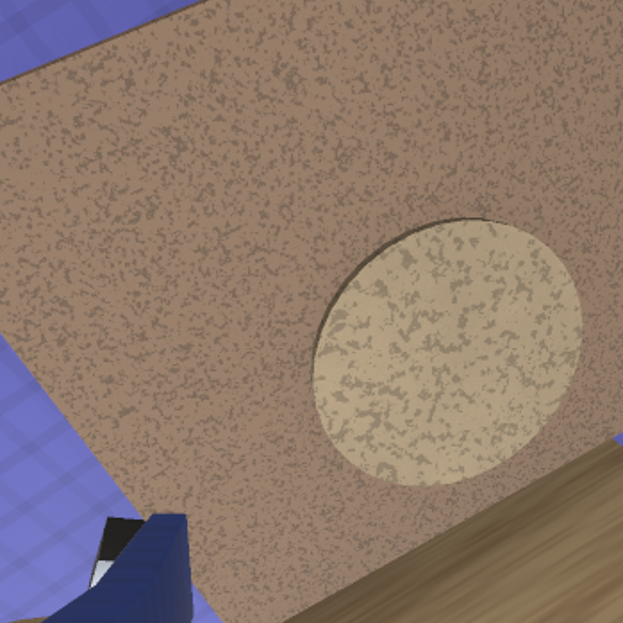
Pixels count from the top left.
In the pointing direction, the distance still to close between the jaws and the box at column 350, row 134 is 56 millimetres.
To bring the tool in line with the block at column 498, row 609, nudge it right.
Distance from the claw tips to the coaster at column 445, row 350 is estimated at 73 millimetres.
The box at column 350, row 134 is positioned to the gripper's left.
